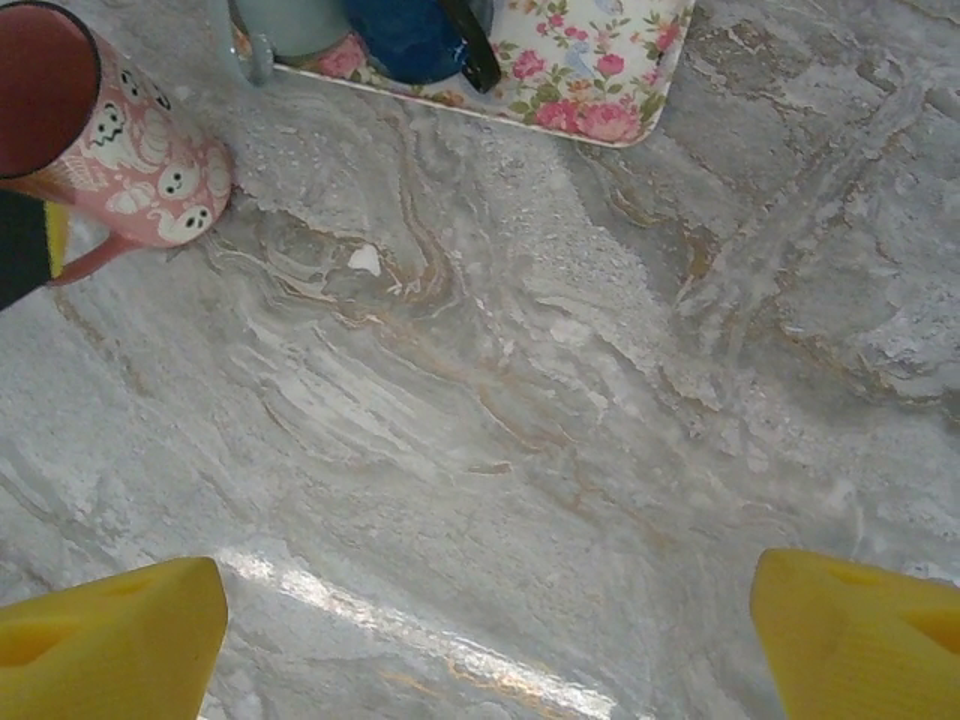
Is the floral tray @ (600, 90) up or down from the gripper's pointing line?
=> up
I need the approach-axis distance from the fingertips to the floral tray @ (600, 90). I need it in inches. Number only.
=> 12.6
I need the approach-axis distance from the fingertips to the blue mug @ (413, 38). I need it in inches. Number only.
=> 11.9
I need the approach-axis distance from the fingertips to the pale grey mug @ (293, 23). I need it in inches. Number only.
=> 12.9
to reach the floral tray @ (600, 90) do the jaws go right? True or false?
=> true
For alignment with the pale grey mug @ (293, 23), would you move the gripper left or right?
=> left
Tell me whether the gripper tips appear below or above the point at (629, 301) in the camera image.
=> below
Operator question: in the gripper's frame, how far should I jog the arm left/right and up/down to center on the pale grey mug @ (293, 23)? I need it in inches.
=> left: 4.4 and up: 4.2
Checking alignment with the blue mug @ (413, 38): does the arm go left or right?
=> left
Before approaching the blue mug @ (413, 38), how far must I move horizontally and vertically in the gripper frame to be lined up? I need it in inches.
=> left: 1.5 and up: 3.8
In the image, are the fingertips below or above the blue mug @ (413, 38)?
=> below
